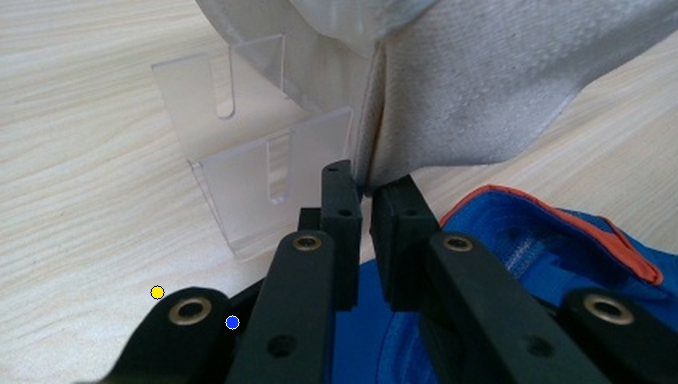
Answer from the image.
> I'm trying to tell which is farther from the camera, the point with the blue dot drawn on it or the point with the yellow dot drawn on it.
the point with the yellow dot drawn on it
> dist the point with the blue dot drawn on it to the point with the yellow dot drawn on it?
12.0 cm
